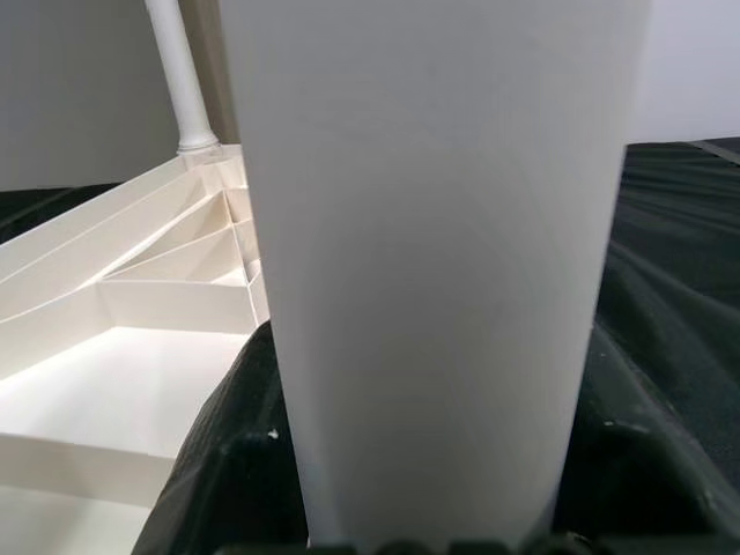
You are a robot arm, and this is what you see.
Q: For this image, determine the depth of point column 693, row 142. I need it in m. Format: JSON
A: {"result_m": 0.529}
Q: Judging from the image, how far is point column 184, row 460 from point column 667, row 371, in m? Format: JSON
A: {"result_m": 0.219}
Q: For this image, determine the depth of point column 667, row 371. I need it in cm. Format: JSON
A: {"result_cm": 20.9}
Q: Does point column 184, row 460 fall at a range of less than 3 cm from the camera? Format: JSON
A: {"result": false}
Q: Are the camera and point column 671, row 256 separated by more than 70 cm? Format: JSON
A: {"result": false}
